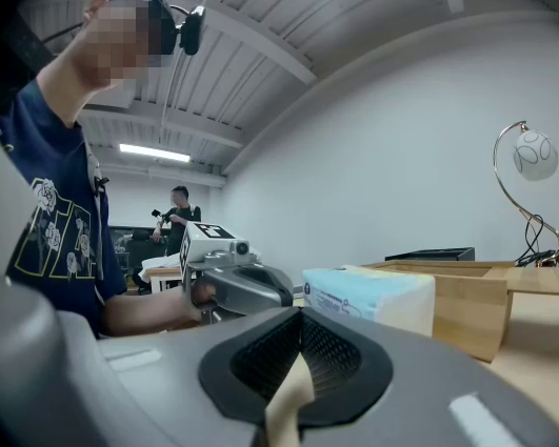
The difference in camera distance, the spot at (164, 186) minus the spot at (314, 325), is 3.68 meters.
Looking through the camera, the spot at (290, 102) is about 1.98 meters away.
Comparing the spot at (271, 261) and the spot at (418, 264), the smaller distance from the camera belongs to the spot at (418, 264).
